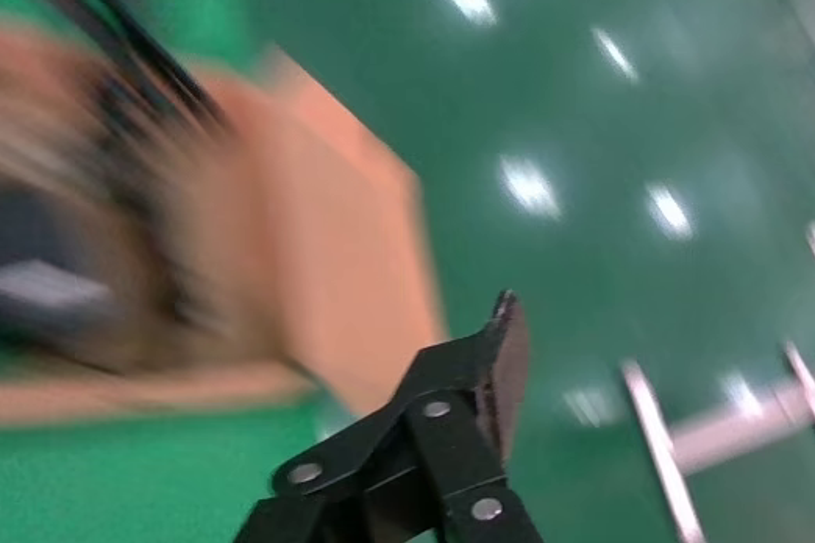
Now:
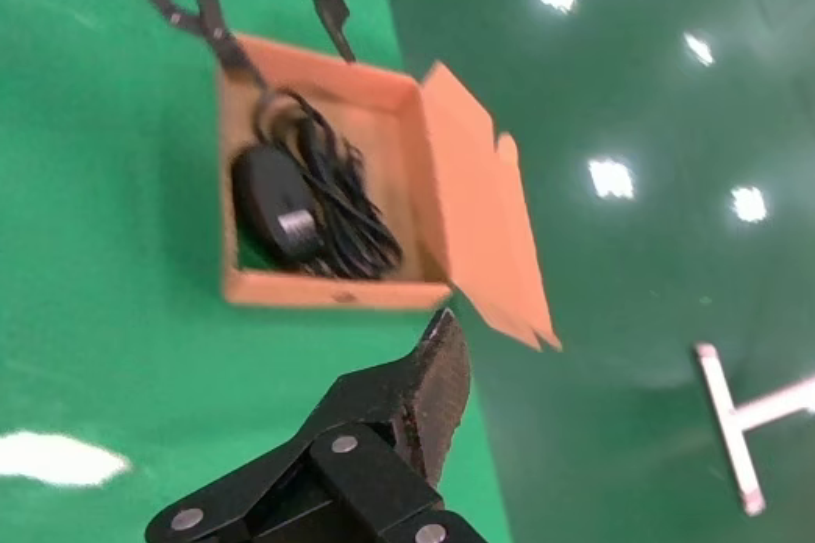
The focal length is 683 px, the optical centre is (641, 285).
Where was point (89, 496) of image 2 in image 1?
out of view
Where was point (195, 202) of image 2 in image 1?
out of view
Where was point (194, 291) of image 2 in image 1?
out of view
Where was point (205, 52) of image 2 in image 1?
out of view
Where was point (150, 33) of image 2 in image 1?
out of view
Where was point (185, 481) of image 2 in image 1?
out of view
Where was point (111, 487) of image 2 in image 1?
out of view
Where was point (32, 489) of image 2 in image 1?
out of view
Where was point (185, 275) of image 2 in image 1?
out of view
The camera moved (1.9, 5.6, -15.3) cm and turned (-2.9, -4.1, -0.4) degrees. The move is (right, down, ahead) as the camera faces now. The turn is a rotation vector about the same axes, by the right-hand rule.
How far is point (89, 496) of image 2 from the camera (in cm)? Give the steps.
Match in image 1: out of view, so can't triangulate
Depth ~ 43.2 cm
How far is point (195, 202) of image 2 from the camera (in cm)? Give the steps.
Match in image 1: out of view, so can't triangulate
Depth ~ 55.1 cm
